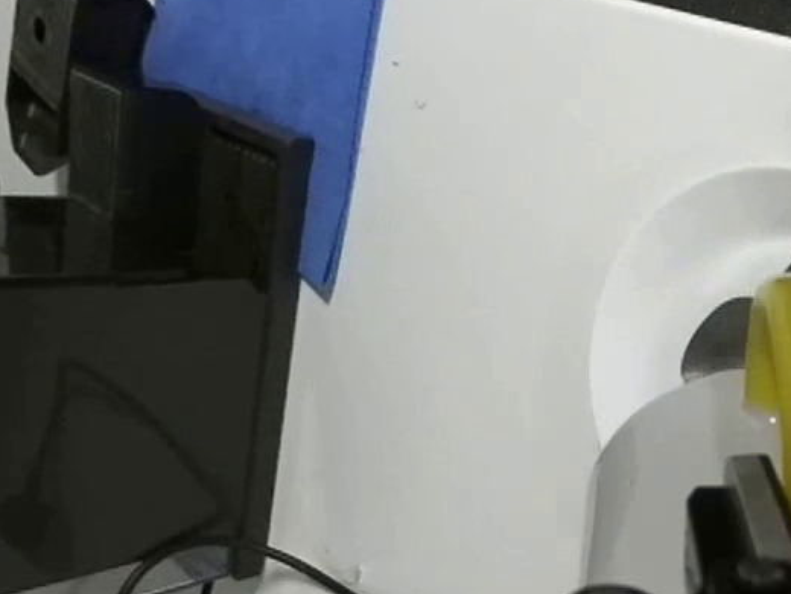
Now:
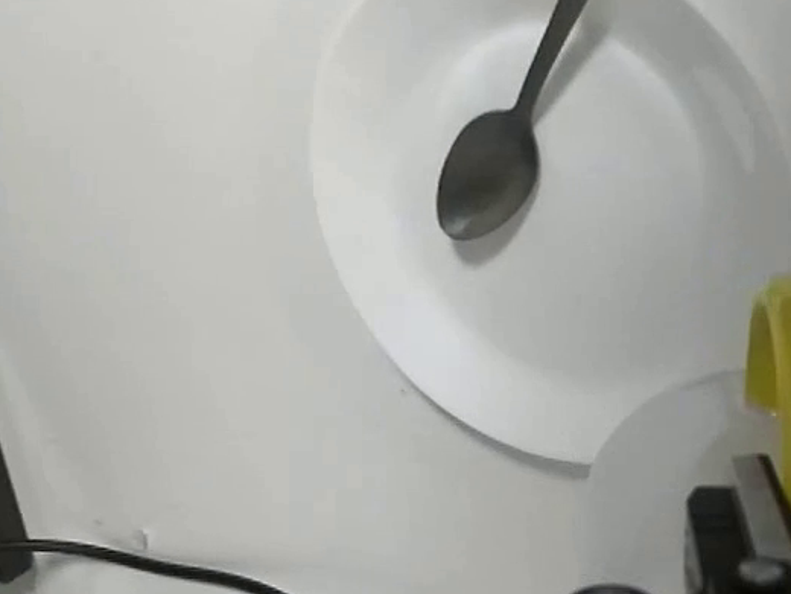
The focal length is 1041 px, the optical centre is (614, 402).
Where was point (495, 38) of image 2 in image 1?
[763, 244]
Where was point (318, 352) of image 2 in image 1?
[551, 453]
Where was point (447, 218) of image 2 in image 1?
[688, 369]
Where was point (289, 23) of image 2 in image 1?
[615, 200]
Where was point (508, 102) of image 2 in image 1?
[761, 293]
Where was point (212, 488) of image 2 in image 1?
[427, 545]
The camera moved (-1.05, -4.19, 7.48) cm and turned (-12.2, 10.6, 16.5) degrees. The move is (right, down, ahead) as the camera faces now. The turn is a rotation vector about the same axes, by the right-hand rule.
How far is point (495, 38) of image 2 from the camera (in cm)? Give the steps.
Match in image 1: (763, 244)
Lens distortion: small
Without the rotation = (763, 244) rotated by (12.2, -10.6, -16.5) degrees = (488, 0)
Parallax in y = 0 - 38 = -38 px
Pixels from centre = 0 - 402 = -402 px
Depth = (focal length · move down - pixels from centre · move ahead) / parallax = (1041 · (-4.19) - (-402) · 7.48) / (-38) = (-4361.79 - (-3006.96)) / (-38) = -1354.83 / (-38) = 35.7 cm
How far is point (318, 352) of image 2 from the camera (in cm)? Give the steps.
Match in image 1: (551, 453)
Lens distortion: small
Without the rotation = (551, 453) rotated by (12.2, -10.6, -16.5) degrees = (339, 276)
Parallax in y = 276 - 352 = -76 px
Pixels from centre = 276 - 402 = -126 px
Depth = (focal length · move down - pixels from centre · move ahead) / parallax = (1041 · (-4.19) - (-126) · 7.48) / (-76) = (-4361.79 - (-942.48)) / (-76) = -3419.31 / (-76) = 45.0 cm
